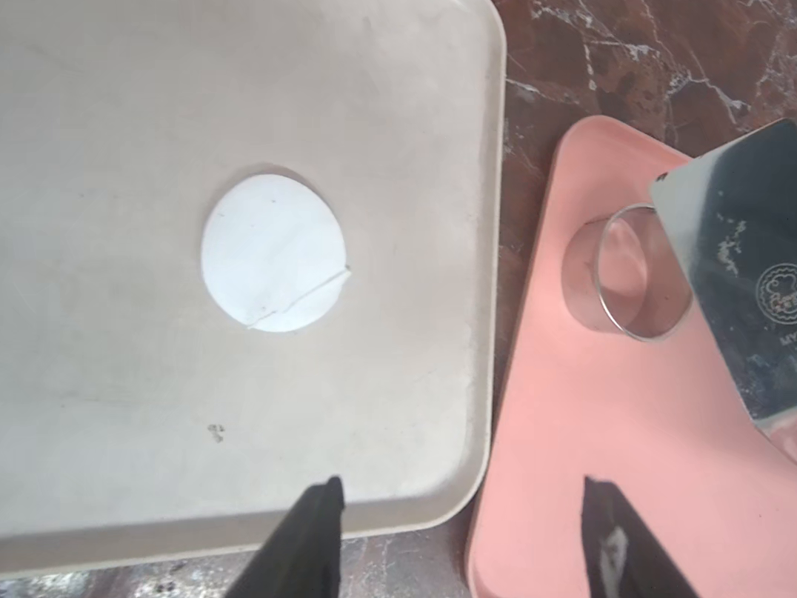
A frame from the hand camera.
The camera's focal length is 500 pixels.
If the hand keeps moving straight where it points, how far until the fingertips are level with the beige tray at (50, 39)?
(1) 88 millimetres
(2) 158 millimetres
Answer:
2
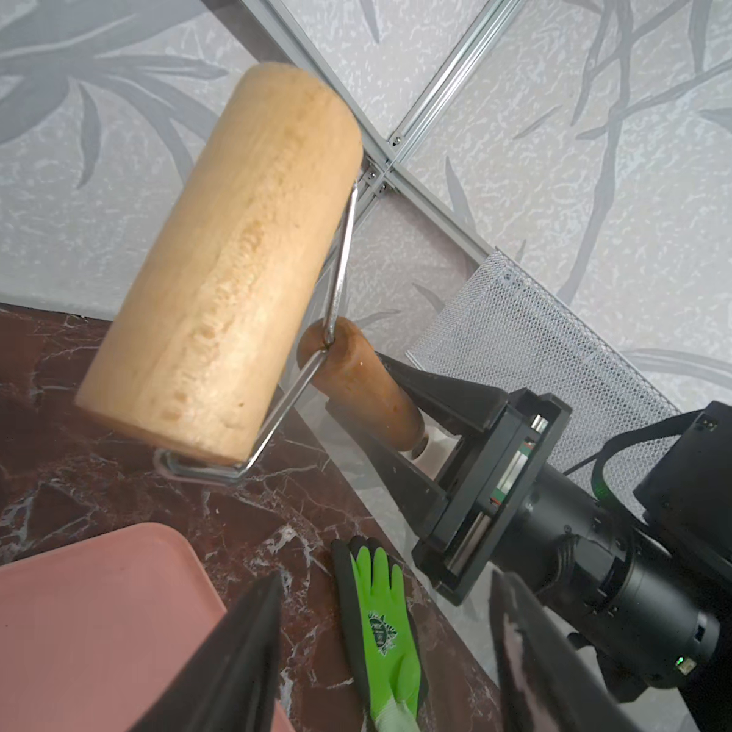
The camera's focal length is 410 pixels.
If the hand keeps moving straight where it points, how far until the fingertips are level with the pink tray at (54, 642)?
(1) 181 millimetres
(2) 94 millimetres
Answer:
2
